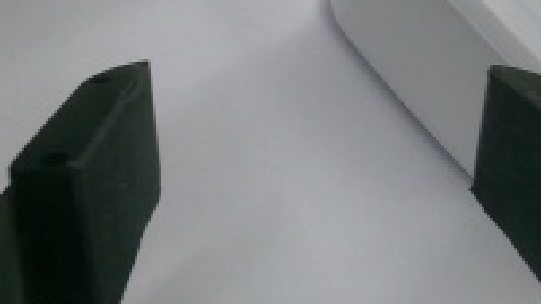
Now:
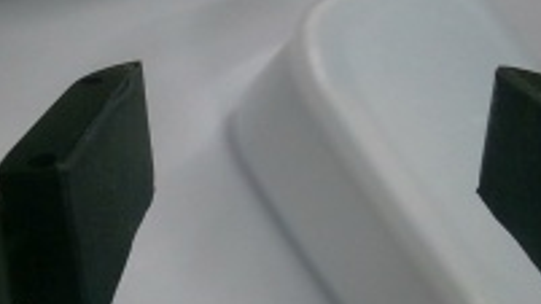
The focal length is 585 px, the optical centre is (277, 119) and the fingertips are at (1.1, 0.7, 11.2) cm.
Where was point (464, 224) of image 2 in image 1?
out of view
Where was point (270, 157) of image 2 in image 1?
[370, 23]
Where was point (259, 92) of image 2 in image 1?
out of view
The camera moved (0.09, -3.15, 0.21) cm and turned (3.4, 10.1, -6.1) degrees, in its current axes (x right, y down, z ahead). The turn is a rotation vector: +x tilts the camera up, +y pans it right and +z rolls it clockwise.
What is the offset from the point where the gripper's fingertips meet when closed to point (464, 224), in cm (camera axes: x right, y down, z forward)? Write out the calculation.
Same point in image 1: out of view, so can't triangulate
Depth ≈ 17.1 cm
Right of the camera = (x - centre x) × depth / focal length = (464 - 277) × 17.1 / 585 = 5.5 cm
Down from the camera = (y - centre y) × depth / focal length = (224 - 119) × 17.1 / 585 = 3.1 cm
From the fingertips = (right, down, depth) - fingertips = (5.5, 3.1, 17.1) - (1.1, 0.7, 11.2) = (4.4, 2.4, 5.9) cm
Is that point where the fingertips would close? no
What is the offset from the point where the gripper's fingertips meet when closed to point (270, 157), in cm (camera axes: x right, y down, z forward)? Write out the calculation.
Same point in image 1: (370, 23)
Lens distortion: small
With the camera's turn undone = (370, 23) rotated by (-3.4, -10.1, 6.1) degrees = (274, 64)
Parallax in y = 64 - 157 = -93 px
Pixels from centre = 64 - 119 = -55 px
Depth = (focal length × move down - pixels from centre × move ahead) / parallax = (585 × (-3.15) - (-55) × 0.21) / (-93) = (-1842.75 - (-11.55)) / (-93) = -1831.2 / (-93) = 19.7 cm
Right of the camera = (x - centre x) × depth / focal length = (270 - 277) × 19.7 / 585 = -0.2 cm
Down from the camera = (y - centre y) × depth / focal length = (157 - 119) × 19.7 / 585 = 1.3 cm
From the fingertips = (right, down, depth) - fingertips = (-0.2, 1.3, 19.7) - (1.1, 0.7, 11.2) = (-1.3, 0.6, 8.5) cm
Is that point where the fingertips would close? no
